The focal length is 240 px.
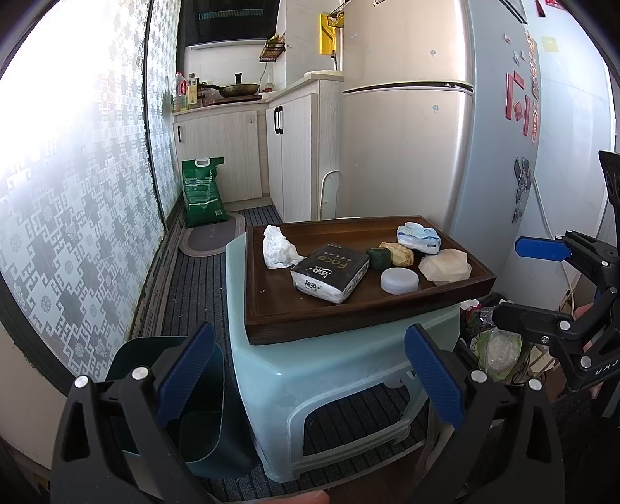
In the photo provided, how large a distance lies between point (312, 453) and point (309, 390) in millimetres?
393

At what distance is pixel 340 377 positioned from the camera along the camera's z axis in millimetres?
185

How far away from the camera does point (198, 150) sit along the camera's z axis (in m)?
1.251

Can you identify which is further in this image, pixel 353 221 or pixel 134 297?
pixel 134 297

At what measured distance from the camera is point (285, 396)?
0.175 m

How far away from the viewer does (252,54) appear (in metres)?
1.324

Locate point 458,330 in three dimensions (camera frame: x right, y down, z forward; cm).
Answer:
(17.4, 8.6, 22.6)

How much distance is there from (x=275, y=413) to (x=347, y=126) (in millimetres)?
626

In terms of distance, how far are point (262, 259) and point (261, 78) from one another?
6.109 ft

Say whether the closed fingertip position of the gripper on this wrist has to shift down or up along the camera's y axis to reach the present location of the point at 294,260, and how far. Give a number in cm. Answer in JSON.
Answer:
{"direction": "up", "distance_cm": 3.1}

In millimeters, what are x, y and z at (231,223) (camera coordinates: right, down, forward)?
(-462, -198, 1378)

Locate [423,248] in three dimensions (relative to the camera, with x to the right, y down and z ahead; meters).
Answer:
(0.136, -0.009, 0.257)

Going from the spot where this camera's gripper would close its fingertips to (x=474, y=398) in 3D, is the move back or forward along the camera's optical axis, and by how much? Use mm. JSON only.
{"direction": "back", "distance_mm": 78}

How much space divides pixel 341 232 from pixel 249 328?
20.8 cm

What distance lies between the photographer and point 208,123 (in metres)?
1.187

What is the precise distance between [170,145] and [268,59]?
0.966m

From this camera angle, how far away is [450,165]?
0.956ft

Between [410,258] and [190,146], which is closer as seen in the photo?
[410,258]

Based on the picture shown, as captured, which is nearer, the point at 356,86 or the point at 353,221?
the point at 353,221

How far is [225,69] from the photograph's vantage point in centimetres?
133.2

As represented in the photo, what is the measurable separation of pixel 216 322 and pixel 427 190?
0.722 m

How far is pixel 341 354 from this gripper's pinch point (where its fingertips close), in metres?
0.069

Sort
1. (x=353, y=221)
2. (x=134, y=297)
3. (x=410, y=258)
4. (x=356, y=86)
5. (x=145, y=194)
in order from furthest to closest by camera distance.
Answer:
1. (x=145, y=194)
2. (x=134, y=297)
3. (x=356, y=86)
4. (x=353, y=221)
5. (x=410, y=258)

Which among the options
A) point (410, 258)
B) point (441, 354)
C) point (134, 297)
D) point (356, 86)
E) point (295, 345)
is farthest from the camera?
point (134, 297)

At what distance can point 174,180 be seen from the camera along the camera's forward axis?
4.448 feet

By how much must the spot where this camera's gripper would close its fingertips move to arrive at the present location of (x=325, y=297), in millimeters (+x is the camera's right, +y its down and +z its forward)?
(16, 1, 75)

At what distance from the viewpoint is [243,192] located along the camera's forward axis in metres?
1.502
